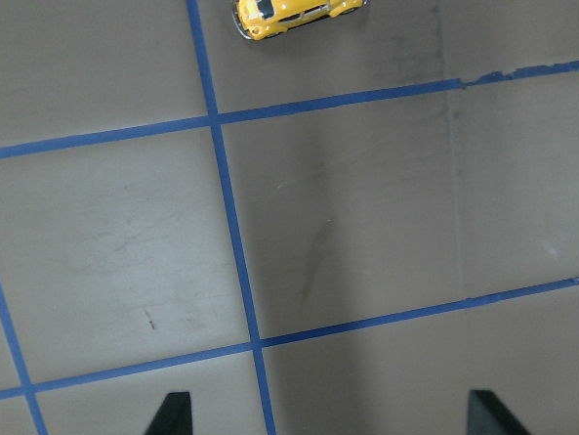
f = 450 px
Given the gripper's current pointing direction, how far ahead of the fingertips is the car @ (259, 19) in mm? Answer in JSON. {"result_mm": 262}
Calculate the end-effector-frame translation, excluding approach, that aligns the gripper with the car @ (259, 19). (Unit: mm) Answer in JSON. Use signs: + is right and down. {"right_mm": -46, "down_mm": -223}
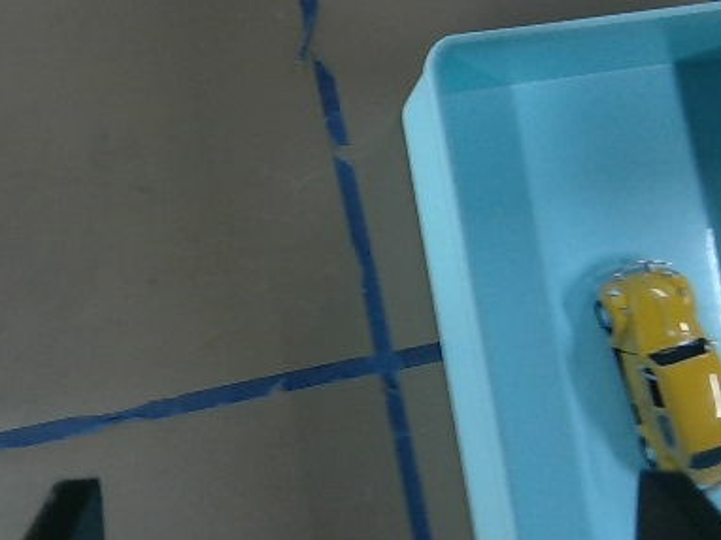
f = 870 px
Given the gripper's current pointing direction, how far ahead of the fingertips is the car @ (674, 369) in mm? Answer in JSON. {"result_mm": 271}
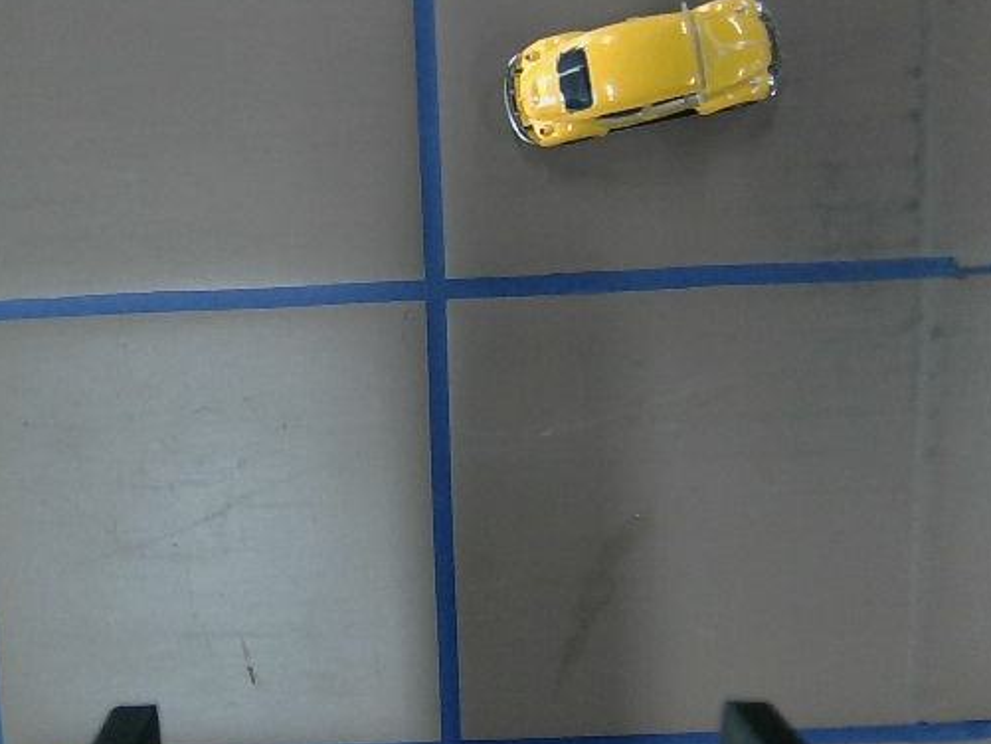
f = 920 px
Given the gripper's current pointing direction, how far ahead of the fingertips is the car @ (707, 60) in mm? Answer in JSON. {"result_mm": 262}
